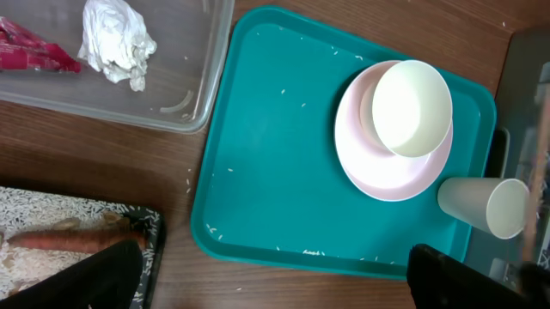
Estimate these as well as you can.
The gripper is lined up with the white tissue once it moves 14.5 cm to the left and 5.0 cm up.
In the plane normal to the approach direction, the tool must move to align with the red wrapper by 22.3 cm to the left and 4.4 cm up.
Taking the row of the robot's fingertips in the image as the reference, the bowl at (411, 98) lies above it.
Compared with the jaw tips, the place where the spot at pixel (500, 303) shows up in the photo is lower.
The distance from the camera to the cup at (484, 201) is 34.0 cm.
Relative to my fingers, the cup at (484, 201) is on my right.
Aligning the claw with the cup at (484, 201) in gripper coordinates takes 25.7 cm to the right and 12.9 cm down.
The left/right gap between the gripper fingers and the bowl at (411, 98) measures 18.8 cm to the right.
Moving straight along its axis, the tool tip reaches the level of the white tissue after 20.4 cm.
